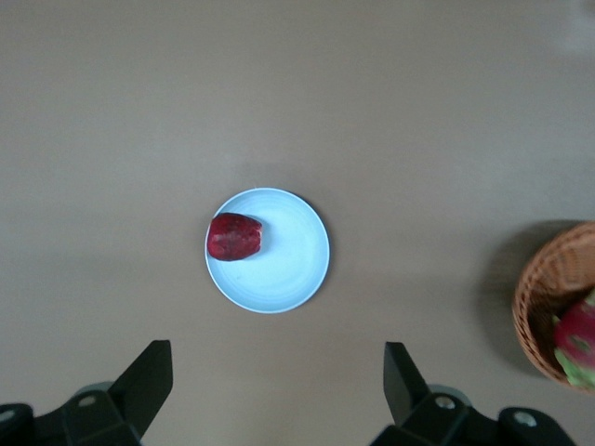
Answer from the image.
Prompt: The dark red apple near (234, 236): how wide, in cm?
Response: ~7.8 centimeters.

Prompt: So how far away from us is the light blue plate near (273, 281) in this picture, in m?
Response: ~0.587 meters.

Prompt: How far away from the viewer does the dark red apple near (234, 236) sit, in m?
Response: ~0.528 meters.

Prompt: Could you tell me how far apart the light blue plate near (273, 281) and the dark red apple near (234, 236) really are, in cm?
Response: ~10.9 centimeters.

